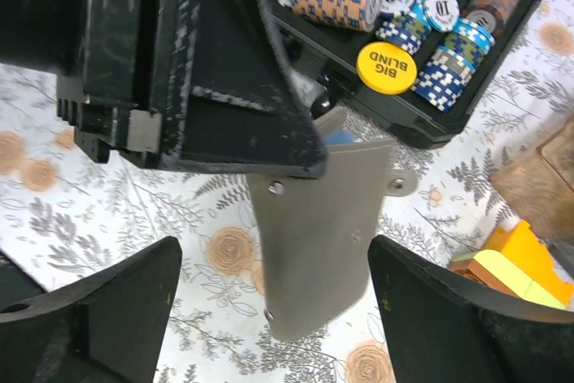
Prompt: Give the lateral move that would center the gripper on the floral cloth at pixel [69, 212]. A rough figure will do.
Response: left: 171 millimeters

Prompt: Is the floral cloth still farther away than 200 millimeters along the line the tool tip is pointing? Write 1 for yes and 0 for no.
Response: 0

